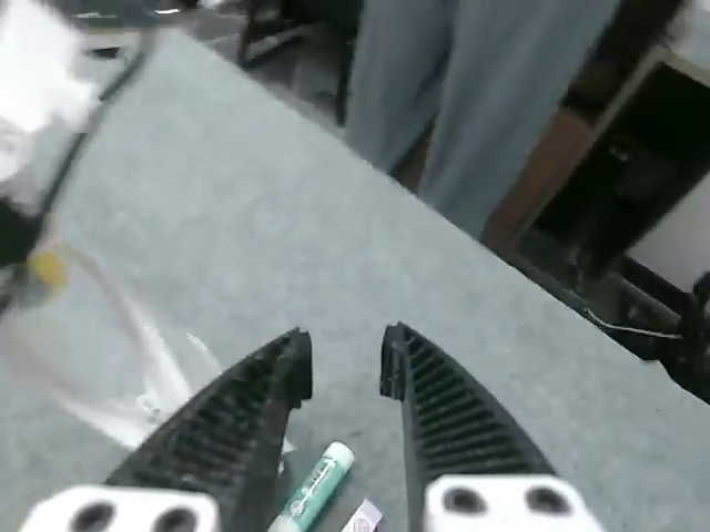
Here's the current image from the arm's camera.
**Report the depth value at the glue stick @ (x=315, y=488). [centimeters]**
Around 33.6 centimeters.

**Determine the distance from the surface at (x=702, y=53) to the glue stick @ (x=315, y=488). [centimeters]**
My estimate is 116.7 centimeters.

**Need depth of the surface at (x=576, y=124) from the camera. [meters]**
Depth: 1.029 meters.

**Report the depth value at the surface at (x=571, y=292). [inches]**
The camera is 58.1 inches from the surface at (x=571, y=292).

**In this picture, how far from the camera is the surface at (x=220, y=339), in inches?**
The surface at (x=220, y=339) sits about 15.2 inches away.

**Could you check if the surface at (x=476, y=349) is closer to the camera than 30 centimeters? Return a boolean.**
False

